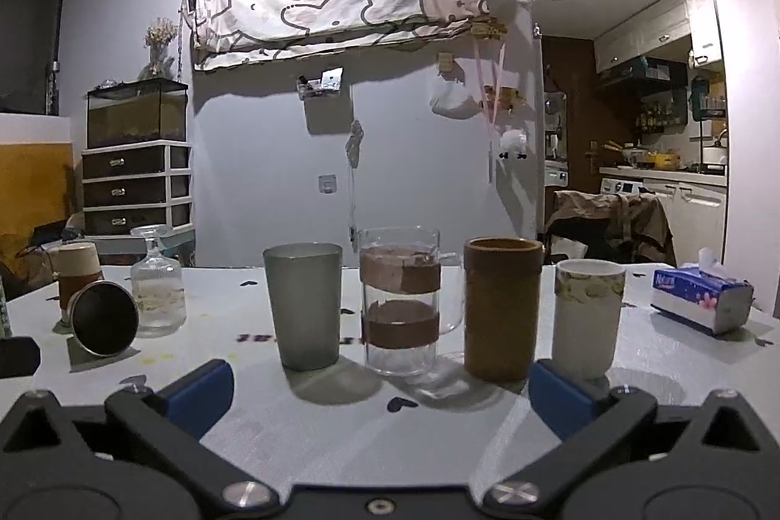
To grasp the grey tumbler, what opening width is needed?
6.5 cm
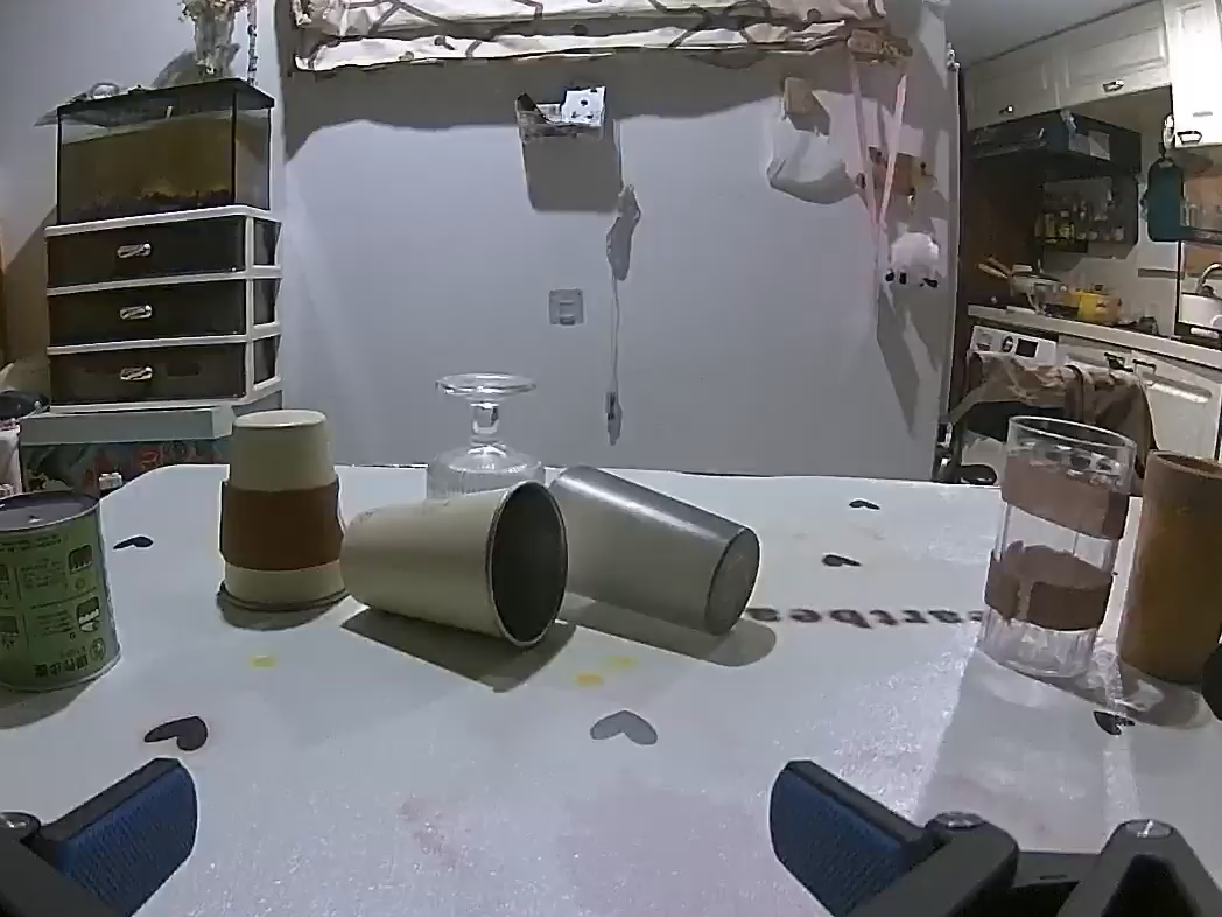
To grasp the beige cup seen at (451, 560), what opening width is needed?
6.6 cm
